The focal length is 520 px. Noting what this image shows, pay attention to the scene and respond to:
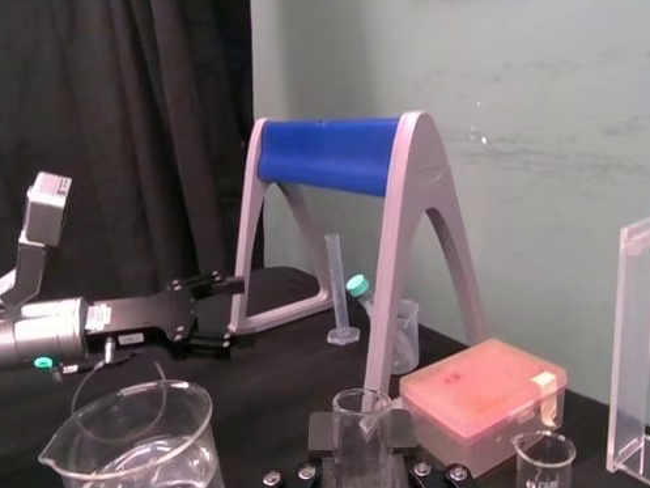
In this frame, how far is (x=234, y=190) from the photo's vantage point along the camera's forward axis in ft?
3.38

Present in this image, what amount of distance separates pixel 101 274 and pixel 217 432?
89.4 centimetres

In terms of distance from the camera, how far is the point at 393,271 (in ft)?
1.39

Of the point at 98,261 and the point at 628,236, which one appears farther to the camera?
the point at 98,261

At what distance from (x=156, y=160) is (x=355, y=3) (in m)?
0.52

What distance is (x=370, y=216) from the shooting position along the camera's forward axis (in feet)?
3.84

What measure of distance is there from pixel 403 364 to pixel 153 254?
2.590ft

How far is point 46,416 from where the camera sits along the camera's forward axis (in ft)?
1.80

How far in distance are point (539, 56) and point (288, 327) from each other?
51.5 cm

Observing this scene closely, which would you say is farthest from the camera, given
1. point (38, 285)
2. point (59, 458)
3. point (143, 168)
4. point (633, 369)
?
point (143, 168)

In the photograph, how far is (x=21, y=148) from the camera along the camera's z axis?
45.00 inches

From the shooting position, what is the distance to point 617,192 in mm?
666

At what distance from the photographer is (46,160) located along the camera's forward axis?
116.5cm

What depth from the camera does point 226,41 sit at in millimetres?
1167

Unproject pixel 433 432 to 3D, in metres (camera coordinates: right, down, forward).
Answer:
(0.088, 0.153, 0.415)

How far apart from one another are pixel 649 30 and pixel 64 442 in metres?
0.71

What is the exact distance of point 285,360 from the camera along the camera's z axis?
61.0 cm

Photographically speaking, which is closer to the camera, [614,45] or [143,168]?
[614,45]

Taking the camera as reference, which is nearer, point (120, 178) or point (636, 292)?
point (636, 292)

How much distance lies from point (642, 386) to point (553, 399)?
0.220 ft

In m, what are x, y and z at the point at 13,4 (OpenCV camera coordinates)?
(-0.654, -0.503, 1.079)

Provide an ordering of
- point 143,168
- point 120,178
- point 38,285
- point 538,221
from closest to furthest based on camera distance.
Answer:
1. point 38,285
2. point 538,221
3. point 143,168
4. point 120,178

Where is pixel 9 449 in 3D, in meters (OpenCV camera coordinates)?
(-0.307, 0.201, 0.499)
